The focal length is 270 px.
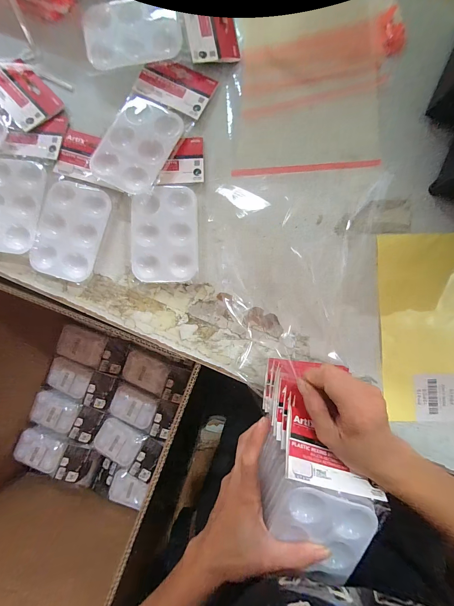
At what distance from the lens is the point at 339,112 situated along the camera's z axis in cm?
35.5

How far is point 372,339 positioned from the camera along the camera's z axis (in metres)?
0.341

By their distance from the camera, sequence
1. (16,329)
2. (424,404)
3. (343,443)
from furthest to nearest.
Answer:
(16,329), (424,404), (343,443)

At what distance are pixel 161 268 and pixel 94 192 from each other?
0.433 ft

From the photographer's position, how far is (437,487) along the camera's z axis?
0.784 ft

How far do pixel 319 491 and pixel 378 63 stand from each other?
511 millimetres

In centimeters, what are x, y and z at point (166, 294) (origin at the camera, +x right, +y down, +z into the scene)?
(-7.9, -1.1, 34.9)

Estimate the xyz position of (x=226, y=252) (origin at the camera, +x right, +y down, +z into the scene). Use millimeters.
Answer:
(-1, -67, 349)

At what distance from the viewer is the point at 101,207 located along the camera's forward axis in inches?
13.49

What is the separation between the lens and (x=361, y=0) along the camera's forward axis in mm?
348

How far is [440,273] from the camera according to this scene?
0.339 meters

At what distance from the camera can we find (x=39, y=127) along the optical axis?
348mm

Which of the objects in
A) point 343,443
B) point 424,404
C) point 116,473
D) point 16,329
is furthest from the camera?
point 116,473

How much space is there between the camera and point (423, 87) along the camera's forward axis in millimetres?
341

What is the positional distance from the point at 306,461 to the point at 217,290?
211 millimetres

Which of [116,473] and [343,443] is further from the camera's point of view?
[116,473]

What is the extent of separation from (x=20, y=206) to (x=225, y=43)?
339mm

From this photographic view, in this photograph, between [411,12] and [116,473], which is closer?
[411,12]

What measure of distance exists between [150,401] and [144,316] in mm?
467

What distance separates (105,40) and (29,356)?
73.4cm

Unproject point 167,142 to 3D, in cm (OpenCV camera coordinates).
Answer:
(-7.7, -20.7, 34.3)

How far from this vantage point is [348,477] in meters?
0.253
